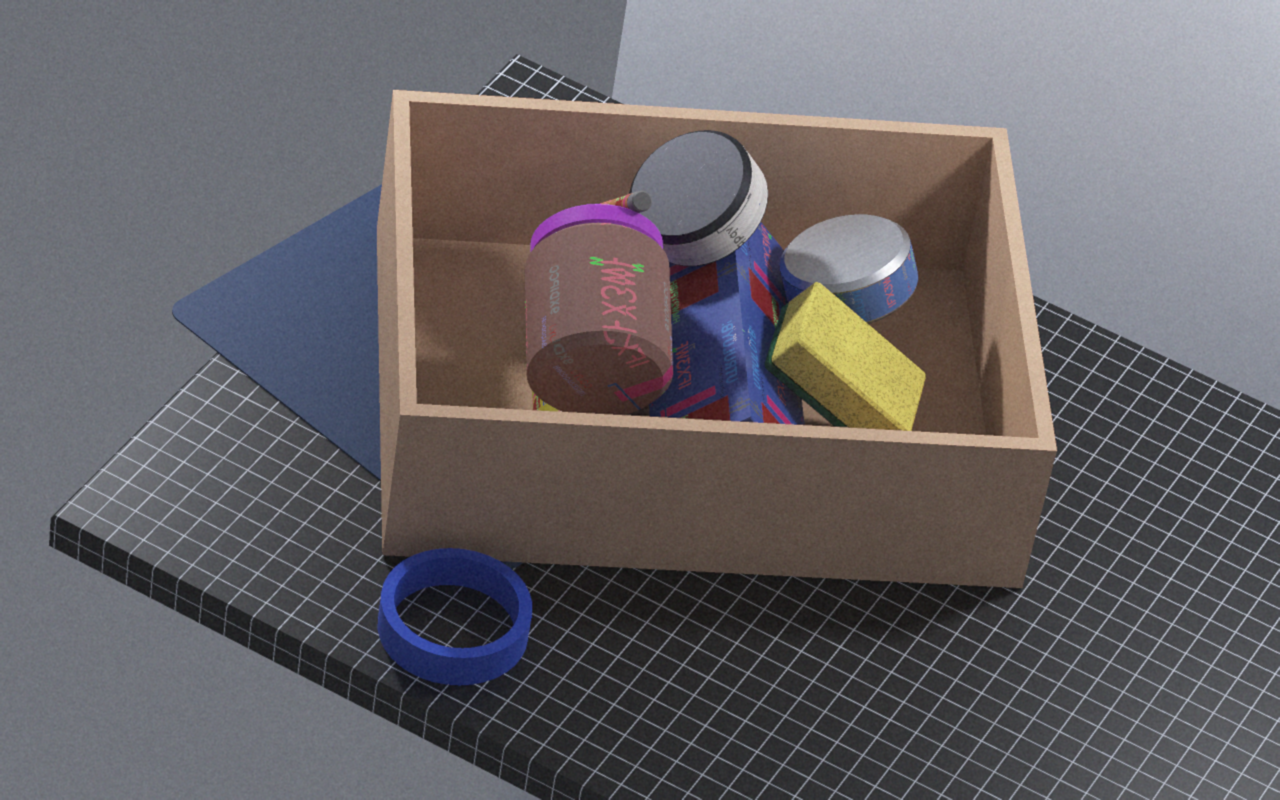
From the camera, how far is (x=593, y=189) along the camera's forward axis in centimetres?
326.4

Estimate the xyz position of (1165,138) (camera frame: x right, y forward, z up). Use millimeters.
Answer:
(362, 3452, 180)

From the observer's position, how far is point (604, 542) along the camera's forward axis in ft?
10.098

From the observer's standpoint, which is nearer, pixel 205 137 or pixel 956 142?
pixel 956 142

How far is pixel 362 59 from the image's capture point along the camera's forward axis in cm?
462.4

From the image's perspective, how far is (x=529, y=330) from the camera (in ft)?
10.081

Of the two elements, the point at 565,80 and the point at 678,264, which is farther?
the point at 565,80

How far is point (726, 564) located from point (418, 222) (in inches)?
13.58

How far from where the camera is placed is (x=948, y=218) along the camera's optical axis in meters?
3.297

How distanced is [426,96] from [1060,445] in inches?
18.31

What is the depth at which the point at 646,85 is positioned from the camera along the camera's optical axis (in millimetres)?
3672

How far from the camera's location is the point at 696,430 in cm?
301.6

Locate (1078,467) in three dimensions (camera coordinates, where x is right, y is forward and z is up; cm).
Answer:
(28.1, 321.2, -4.3)

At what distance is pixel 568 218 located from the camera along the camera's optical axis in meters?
3.093

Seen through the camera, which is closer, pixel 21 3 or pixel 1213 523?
pixel 1213 523

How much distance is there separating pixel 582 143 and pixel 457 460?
11.92 inches

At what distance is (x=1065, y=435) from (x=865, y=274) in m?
0.181
